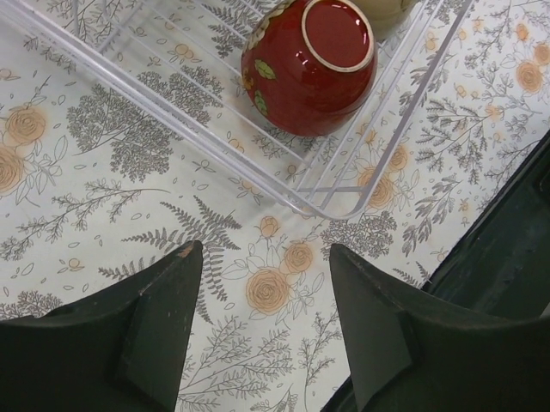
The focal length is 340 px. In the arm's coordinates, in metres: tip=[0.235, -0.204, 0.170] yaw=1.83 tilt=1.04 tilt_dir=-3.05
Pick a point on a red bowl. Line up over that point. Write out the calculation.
Red bowl: pixel (308, 63)
Going straight down, the gripper lands at: (220, 252)
Error right in the picture: about 0.046 m
Error up in the picture: about 0.130 m
Picture right, in the arm's axes = (cos(yaw), sin(yaw)) = (cos(1.83), sin(1.83)) = (-0.256, 0.967)
Picture up, in the arm's axes = (-sin(yaw), cos(yaw)) = (-0.967, -0.256)
Move = error right * picture right + error up * picture up = 0.046 * (-0.256, 0.967) + 0.130 * (-0.967, -0.256) = (-0.137, 0.011) m
Goal = tip + move = (0.235, -0.204) + (-0.137, 0.011) = (0.098, -0.193) m
Length of the move = sqrt((-0.137)^2 + 0.011^2) = 0.137 m
Lined up before moving (within 0.02 m)? 0.137 >= 0.02, so no
